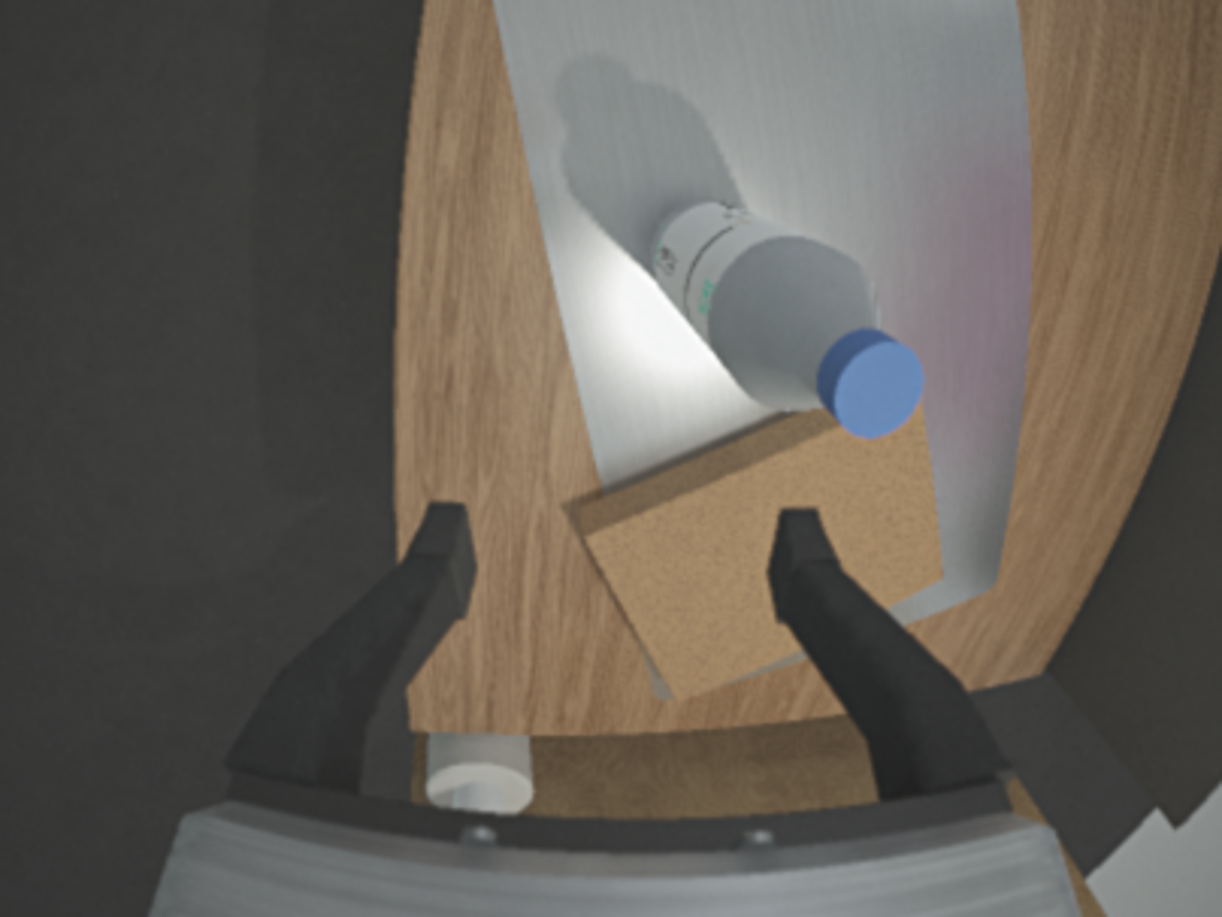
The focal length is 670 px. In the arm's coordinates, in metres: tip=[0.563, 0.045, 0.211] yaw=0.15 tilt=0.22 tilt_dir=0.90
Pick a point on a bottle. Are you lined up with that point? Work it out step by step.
Bottle: pixel (784, 316)
Spot straight below the gripper: (552, 275)
Offset right in the picture: about 0.066 m
Offset up in the picture: about 0.020 m (measured parallel to the ground, though from here the point appears below the landing spot)
Picture right, in the arm's axes = (cos(yaw), sin(yaw)) = (cos(0.15), sin(0.15)) = (0.989, 0.149)
Picture up, in the arm's axes = (-sin(yaw), cos(yaw)) = (-0.149, 0.989)
Move = offset right * picture right + offset up * picture up = 0.066 * (0.989, 0.149) + 0.020 * (-0.149, 0.989) = (0.062, 0.030) m
Target = tip + move = (0.563, 0.045) + (0.062, 0.030) = (0.625, 0.075) m
Length of the move = sqrt(0.062^2 + 0.030^2) = 0.069 m
Lined up (within 0.02 m)? 0.069 >= 0.02, so no
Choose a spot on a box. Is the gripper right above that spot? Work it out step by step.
Box: pixel (721, 531)
Spot straight below the gripper: (552, 275)
Offset right in the picture: about 0.093 m
Offset up in the picture: about -0.146 m
Picture right, in the arm's axes = (cos(yaw), sin(yaw)) = (cos(0.15), sin(0.15)) = (0.989, 0.149)
Picture up, in the arm's axes = (-sin(yaw), cos(yaw)) = (-0.149, 0.989)
Move = offset right * picture right + offset up * picture up = 0.093 * (0.989, 0.149) + (-0.146) * (-0.149, 0.989) = (0.114, -0.131) m
Target = tip + move = (0.563, 0.045) + (0.114, -0.131) = (0.677, -0.086) m
Length of the move = sqrt(0.114^2 + (-0.131)^2) = 0.174 m
Lined up (within 0.02 m)? 0.174 >= 0.02, so no
